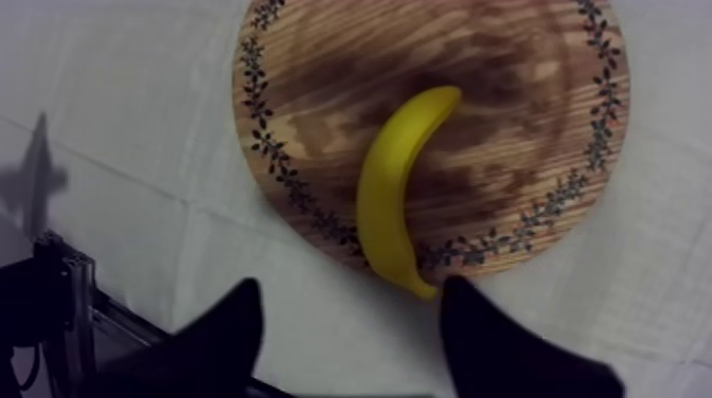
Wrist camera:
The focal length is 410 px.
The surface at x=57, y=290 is 4 centimeters above the tabletop.
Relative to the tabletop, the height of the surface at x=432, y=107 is 3 centimeters.
